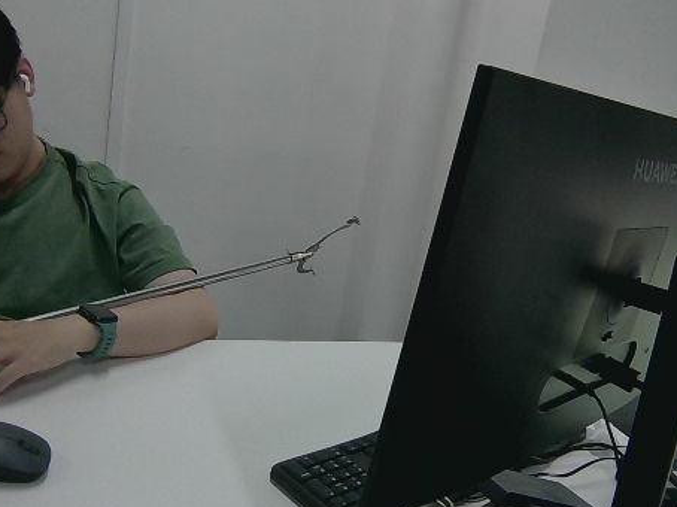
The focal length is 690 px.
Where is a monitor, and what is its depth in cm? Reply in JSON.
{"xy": [573, 184], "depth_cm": 49.6}
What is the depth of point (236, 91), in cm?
214.0
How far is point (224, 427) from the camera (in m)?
0.817
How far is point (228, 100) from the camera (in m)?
2.138
